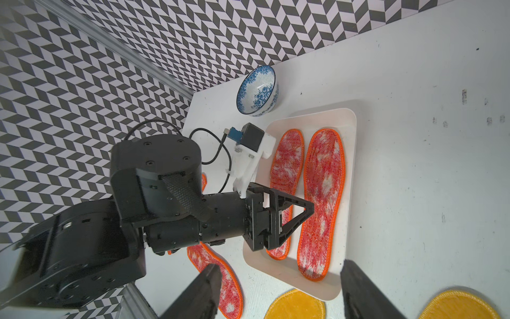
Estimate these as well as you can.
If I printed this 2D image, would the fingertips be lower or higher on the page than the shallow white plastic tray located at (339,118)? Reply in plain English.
The fingertips are lower in the 2D image.
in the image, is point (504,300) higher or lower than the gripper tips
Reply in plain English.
Point (504,300) is lower in the image.
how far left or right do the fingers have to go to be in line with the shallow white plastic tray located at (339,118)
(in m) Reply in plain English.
The left/right displacement of the shallow white plastic tray located at (339,118) relative to the tool tip is 0.124 m to the right.
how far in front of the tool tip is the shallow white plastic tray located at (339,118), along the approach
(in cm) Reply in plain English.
Only counting the approach direction, the shallow white plastic tray located at (339,118) is forward of the fingertip plane by 25.4 cm.
